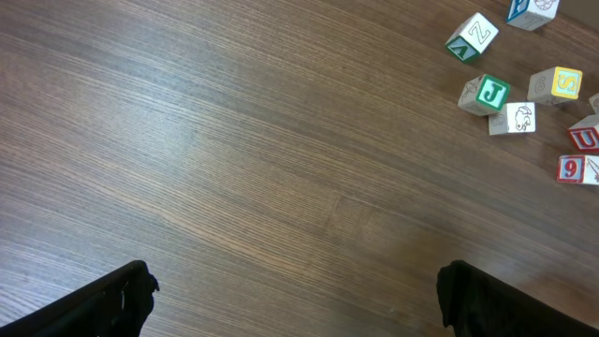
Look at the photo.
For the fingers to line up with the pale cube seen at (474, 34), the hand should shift 0.18 m to the right.
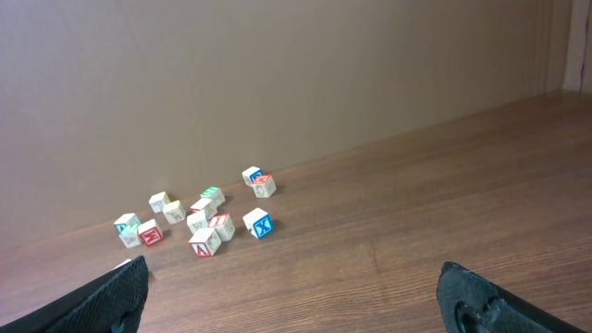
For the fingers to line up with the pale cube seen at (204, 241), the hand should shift 0.13 m to the left.
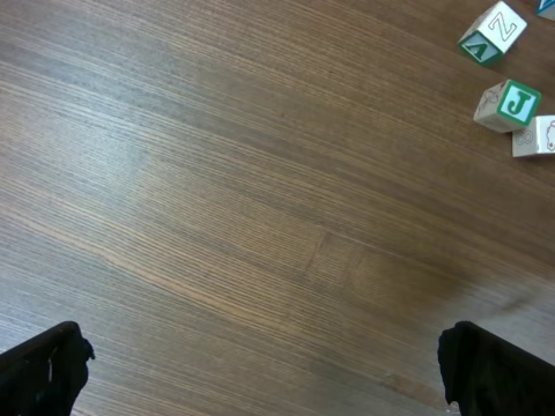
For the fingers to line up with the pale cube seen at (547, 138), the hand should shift 0.23 m to the right.
